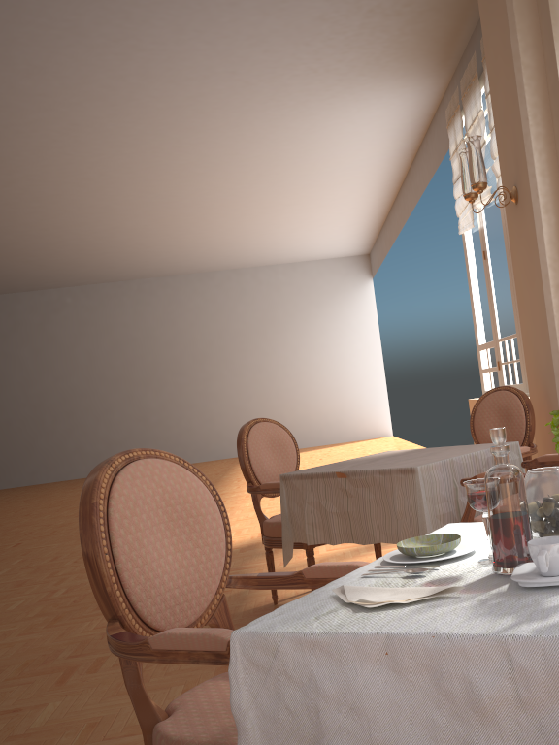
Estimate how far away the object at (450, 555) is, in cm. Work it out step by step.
Opposite edges: (383, 559), (473, 553)
Physical span ~ 16.2 cm
Apparent span = sqrt((473 - 383)**2 + (559 - 553)**2) = 90 px
Focal length ~ 860 px
Distance = focal length * physical span / apparent span = 860 * 16.2 / 90 = 154.8 cm
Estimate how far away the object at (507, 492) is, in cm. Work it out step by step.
Opposite edges: (497, 427), (511, 573)
Physical span ~ 22.8 cm
Apparent span = sqrt((511 - 497)**2 + (573 - 427)**2) = 147 px
Distance = focal length * physical span / apparent span = 860 * 22.8 / 147 = 133.4 cm
